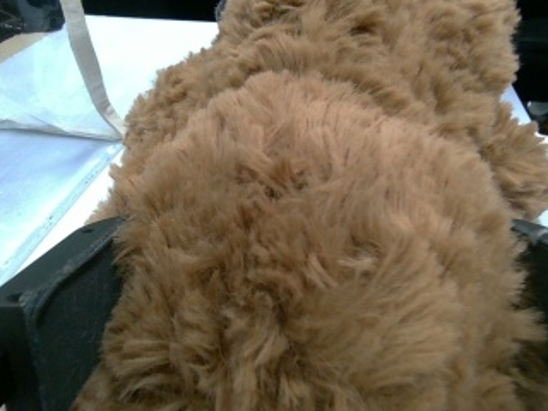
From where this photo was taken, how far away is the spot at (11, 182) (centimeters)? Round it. 24 cm
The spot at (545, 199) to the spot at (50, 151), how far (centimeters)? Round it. 29 cm
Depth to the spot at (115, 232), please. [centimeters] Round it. 8 cm
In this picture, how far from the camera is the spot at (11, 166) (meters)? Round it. 0.25 m
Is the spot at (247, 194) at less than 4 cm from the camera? No
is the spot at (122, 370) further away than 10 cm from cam No
